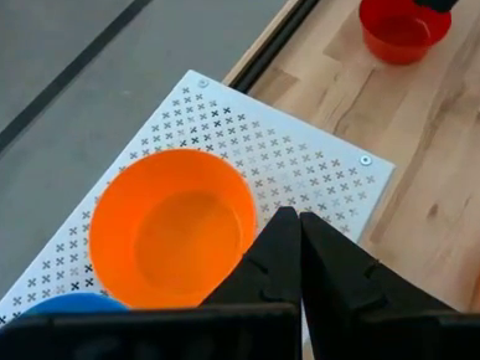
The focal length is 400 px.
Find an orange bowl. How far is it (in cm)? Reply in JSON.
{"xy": [170, 229], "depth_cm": 32.2}
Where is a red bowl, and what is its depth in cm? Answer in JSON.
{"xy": [400, 22], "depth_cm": 57.1}
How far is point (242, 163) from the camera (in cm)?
34.9
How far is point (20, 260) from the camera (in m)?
1.331
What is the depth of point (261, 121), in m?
0.367
